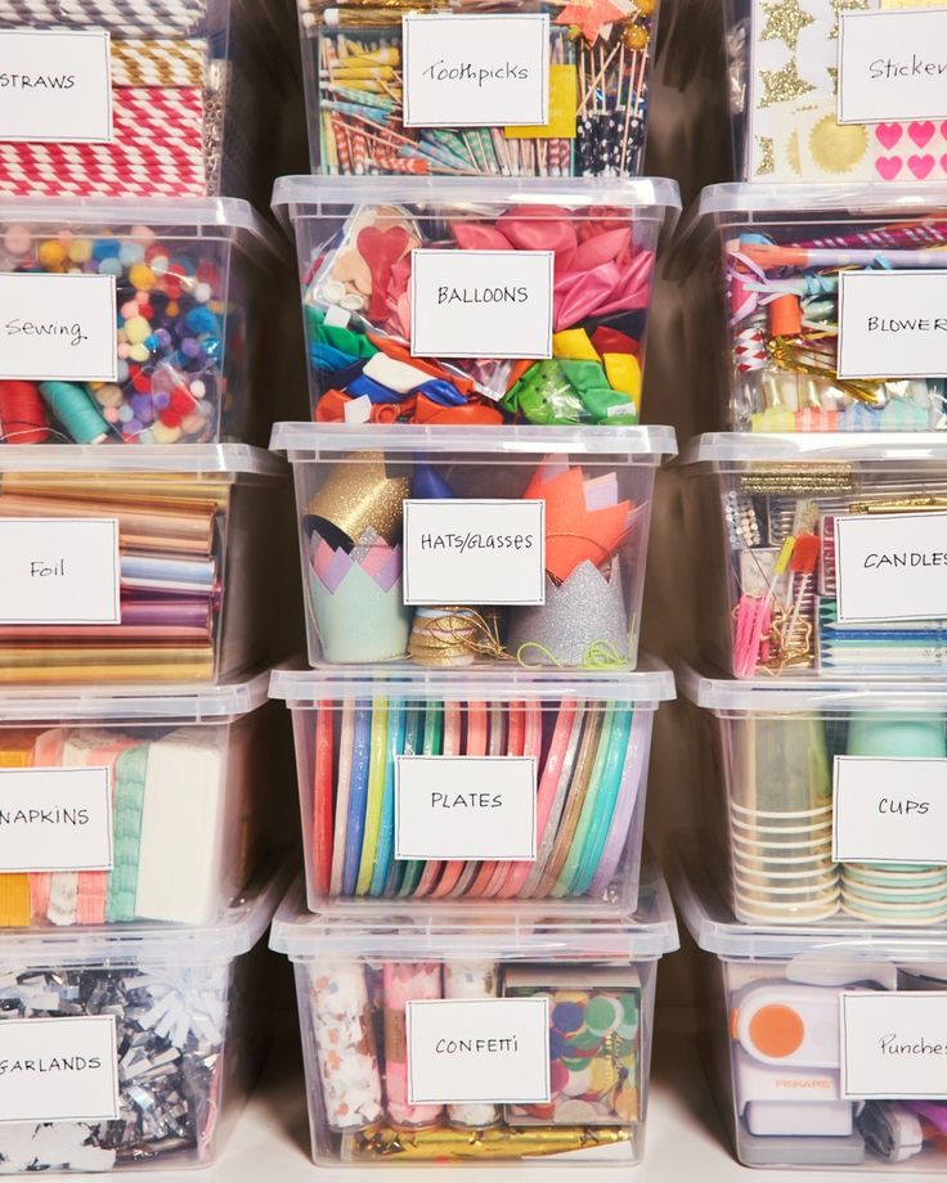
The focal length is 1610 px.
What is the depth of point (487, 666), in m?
1.11
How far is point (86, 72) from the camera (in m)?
1.06
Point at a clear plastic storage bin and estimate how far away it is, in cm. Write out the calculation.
Pixel: (478, 297)
Endpoints: (304, 293), (647, 301)
Apparent span = √((647 - 304)² + (301 - 293)²) = 343 px
Real span ≈ 23.0 cm
Depth = focal length × real span / apparent span = 1610 × 23.0 / 343 = 108.0 cm
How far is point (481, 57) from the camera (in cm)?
105.4
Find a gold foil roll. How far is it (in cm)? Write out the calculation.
Pixel: (479, 1141)
Endpoints: (342, 1146), (631, 1136)
Apparent span = √((631 - 342)² + (1146 - 1136)²) = 289 px
Real span ≈ 19.9 cm
Depth = focal length × real span / apparent span = 1610 × 19.9 / 289 = 110.9 cm
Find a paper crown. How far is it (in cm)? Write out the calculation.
Pixel: (359, 601)
Endpoints: (346, 550), (371, 660)
Apparent span = √((371 - 346)² + (660 - 550)²) = 113 px
Real span ≈ 7.6 cm
Depth = focal length × real span / apparent span = 1610 × 7.6 / 113 = 108.3 cm
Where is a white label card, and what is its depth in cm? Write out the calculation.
Pixel: (479, 1051)
Endpoints: (408, 1052), (548, 1049)
Apparent span = √((548 - 408)² + (1052 - 1049)²) = 140 px
Real span ≈ 9.5 cm
Depth = focal length × real span / apparent span = 1610 × 9.5 / 140 = 109.2 cm
